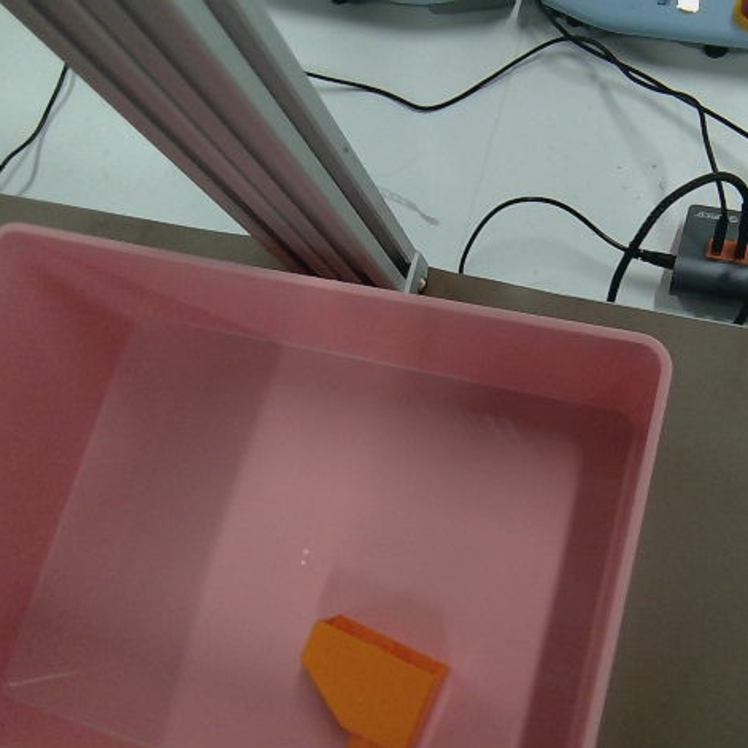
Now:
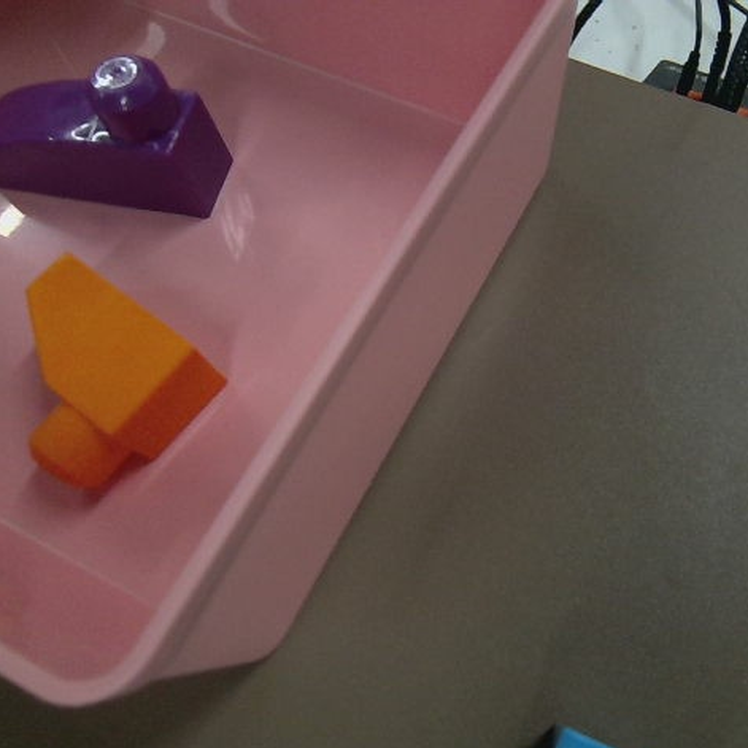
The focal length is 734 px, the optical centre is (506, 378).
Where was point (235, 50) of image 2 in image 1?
[360, 366]
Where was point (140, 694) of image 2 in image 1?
out of view
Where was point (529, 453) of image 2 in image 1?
[688, 680]
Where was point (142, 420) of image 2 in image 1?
[414, 734]
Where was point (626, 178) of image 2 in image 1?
[704, 418]
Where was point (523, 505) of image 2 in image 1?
[694, 724]
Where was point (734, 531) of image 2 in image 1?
out of view
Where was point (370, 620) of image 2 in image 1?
out of view
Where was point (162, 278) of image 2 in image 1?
[374, 590]
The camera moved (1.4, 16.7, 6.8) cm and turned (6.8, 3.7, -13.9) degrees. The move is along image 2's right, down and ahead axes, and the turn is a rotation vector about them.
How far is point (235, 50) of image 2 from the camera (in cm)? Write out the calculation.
In image 1: (360, 366)
Lens distortion: small
Without the rotation = (360, 366) rotated by (-6.8, -3.7, 13.9) degrees = (307, 412)
Parallax in y = 412 − 50 = 362 px
Pixels from centre = 412 − 378 = 34 px
Depth = (focal length × move down − pixels from centre × move ahead) ÷ parallax = (734 × 16.7 − 34 × 6.8) ÷ 362 = (12257.8 − 231.2) ÷ 362 = 12026.6 ÷ 362 = 33.2 cm
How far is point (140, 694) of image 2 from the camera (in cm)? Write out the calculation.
In image 1: out of view, so can't triangulate
Estimated depth ≈ 22.8 cm
